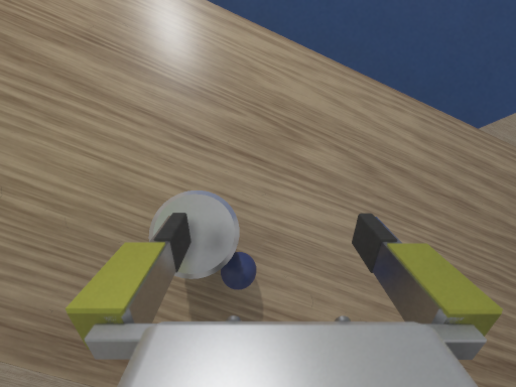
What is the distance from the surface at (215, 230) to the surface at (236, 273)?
9.4 cm
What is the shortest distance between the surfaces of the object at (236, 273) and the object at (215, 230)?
0.5 cm
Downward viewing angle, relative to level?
74°
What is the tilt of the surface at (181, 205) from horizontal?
0°
